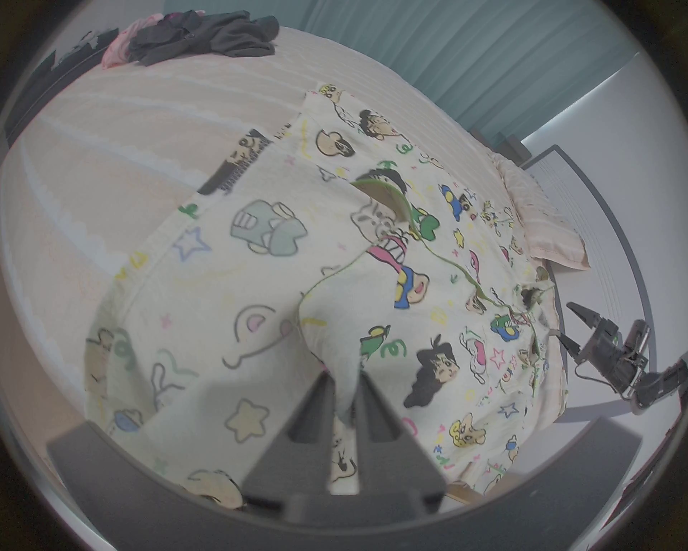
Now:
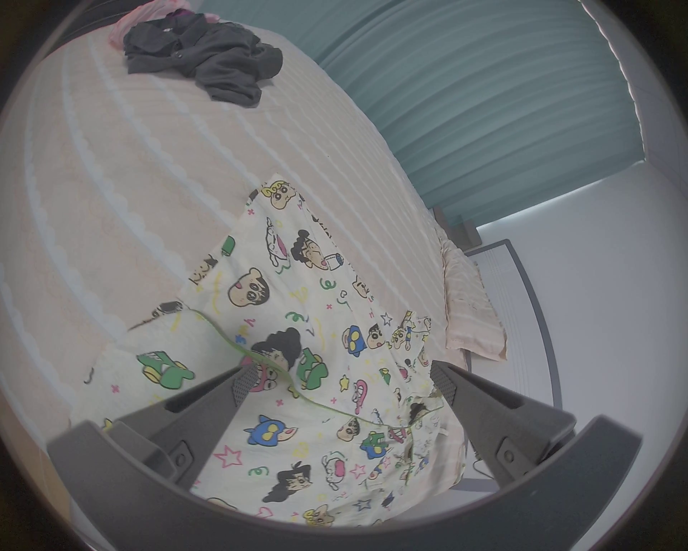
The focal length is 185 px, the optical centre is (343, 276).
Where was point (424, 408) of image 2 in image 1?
[536, 289]
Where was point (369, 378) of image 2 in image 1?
[477, 248]
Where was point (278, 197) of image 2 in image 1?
[330, 96]
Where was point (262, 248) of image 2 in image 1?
[334, 116]
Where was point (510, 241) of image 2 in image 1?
[559, 146]
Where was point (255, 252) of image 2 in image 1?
[329, 120]
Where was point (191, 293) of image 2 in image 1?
[277, 142]
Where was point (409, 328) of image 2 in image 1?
[493, 214]
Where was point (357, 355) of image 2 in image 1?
[457, 219]
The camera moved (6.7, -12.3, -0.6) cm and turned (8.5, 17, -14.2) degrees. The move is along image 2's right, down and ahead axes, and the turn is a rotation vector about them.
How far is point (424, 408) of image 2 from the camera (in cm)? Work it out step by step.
Same point in image 1: (536, 289)
Lens distortion: too large to triangulate
Depth ≈ 29.0 cm
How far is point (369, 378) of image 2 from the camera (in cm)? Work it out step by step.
Same point in image 1: (477, 248)
Lens distortion: too large to triangulate
Depth ≈ 26.4 cm
